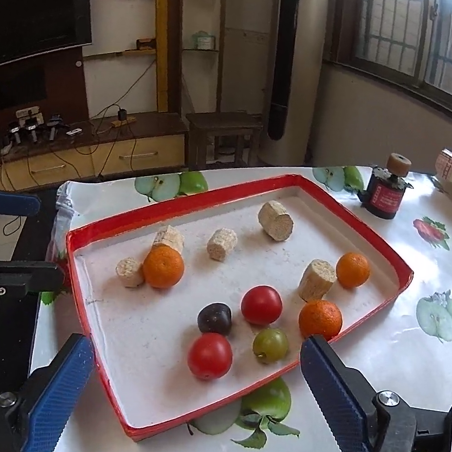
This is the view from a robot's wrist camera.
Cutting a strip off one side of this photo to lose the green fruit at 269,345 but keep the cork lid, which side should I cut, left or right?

Left

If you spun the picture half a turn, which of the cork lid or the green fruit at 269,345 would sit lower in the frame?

The cork lid

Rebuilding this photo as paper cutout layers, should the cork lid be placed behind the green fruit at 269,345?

Yes

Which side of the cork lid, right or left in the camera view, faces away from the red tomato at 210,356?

Right

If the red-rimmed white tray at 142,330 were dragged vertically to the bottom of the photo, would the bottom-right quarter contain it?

No

